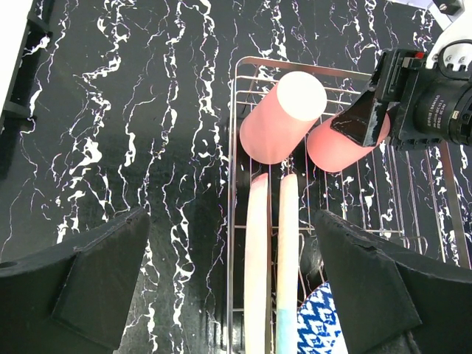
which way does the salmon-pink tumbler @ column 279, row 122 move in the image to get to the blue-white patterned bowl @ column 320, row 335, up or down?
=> down
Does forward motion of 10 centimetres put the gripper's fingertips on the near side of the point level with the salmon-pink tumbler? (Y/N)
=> Y
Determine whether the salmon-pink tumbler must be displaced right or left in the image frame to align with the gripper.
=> left
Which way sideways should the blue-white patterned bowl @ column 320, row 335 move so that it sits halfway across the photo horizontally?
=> left
